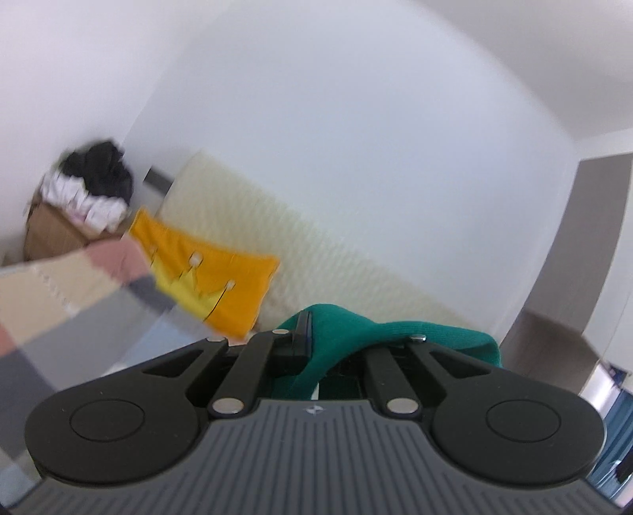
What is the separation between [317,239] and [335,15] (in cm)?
119.1

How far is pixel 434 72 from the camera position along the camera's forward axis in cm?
128.1

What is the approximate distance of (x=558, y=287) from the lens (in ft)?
3.846

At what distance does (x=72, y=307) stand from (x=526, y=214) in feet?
6.431

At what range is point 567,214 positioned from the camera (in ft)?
4.308

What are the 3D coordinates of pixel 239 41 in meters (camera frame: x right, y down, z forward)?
(-0.397, -1.063, 1.241)

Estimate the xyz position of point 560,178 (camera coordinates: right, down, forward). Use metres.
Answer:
(1.476, -0.427, 1.335)

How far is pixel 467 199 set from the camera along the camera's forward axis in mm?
1337

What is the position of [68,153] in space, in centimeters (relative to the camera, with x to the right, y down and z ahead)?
(-111.8, -42.6, 94.7)

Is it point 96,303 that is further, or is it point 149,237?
point 149,237

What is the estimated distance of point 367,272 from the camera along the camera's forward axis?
4.183ft

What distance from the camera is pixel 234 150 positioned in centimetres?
129.1

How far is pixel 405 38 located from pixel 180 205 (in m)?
1.413

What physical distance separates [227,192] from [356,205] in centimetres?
56.4

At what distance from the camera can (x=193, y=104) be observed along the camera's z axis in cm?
127.2

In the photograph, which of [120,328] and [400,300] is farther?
[400,300]

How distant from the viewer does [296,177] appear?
4.281ft

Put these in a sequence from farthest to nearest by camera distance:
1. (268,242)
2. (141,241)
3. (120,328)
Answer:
(268,242)
(141,241)
(120,328)

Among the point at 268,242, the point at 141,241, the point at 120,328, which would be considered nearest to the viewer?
the point at 120,328

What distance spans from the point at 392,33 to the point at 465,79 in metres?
0.462

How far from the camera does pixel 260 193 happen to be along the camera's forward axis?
1.238 meters

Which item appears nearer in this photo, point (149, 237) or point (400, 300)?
point (149, 237)

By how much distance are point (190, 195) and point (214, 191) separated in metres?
0.109
